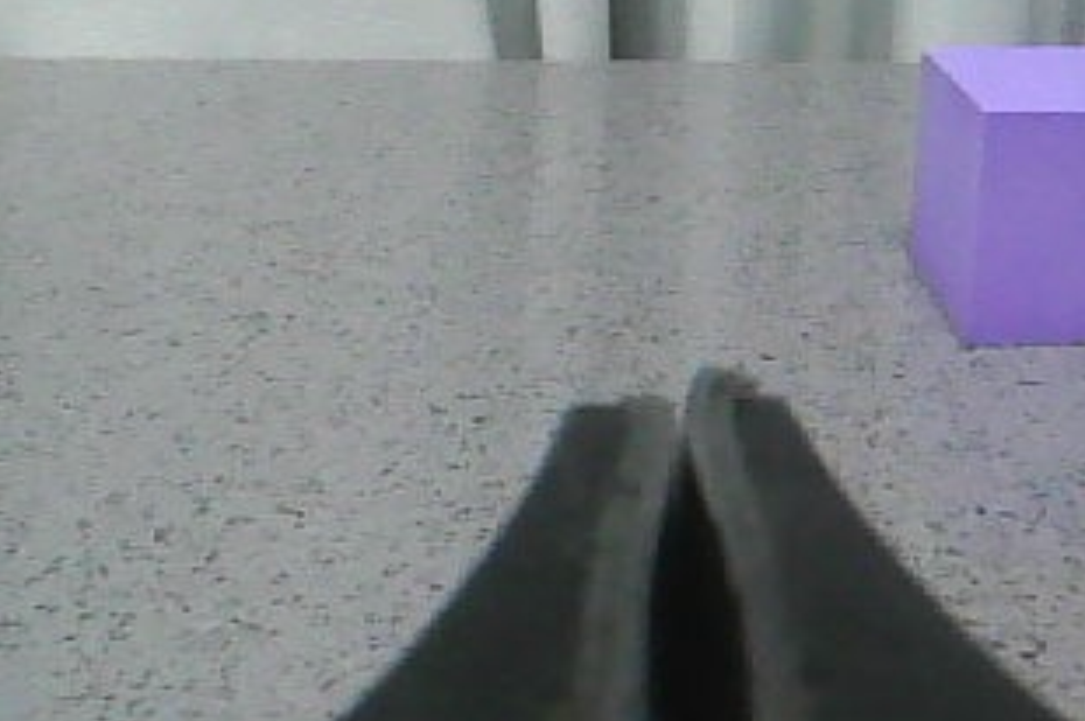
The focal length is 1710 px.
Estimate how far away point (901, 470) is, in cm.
35.6
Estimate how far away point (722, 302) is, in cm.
43.9
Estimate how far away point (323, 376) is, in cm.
39.5
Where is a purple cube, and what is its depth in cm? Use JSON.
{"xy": [1069, 225], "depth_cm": 41.0}
